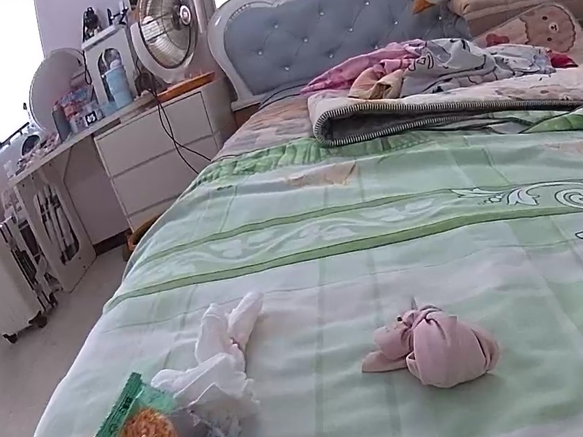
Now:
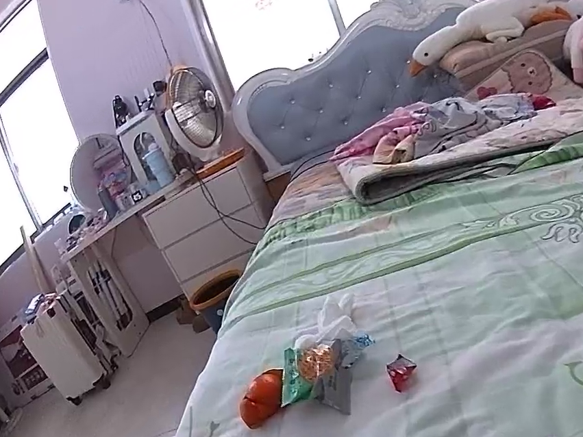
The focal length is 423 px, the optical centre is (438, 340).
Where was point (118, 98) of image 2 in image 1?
[90, 11]
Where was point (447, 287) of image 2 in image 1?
[420, 300]
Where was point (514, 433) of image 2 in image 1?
out of view
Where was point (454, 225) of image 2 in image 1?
[441, 191]
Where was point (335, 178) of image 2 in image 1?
[302, 112]
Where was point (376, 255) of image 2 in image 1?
[320, 222]
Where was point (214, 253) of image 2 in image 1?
[165, 186]
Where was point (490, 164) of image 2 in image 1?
[498, 117]
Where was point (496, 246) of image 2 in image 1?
[505, 237]
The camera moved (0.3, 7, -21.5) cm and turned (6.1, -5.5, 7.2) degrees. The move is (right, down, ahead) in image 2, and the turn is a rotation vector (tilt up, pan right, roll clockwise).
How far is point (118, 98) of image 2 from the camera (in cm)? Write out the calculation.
Same point in image 1: (90, 11)
Lens distortion: too large to triangulate
Depth ≈ 151.4 cm
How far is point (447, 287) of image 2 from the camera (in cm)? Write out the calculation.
Same point in image 1: (420, 300)
Lens distortion: small
Without the rotation = (420, 300) rotated by (-6.1, 5.5, -7.2) degrees = (459, 345)
Shift in y = 345 - 287 = 58 px
Pixels from centre = 345 - 340 = 5 px
Depth = (focal length × move down - pixels from centre × move ahead) / shift = (423 × 7 - 5 × (-21.5)) / 58 = (2961 - (-107.5)) / 58 = 3068.5 / 58 = 52.9 cm
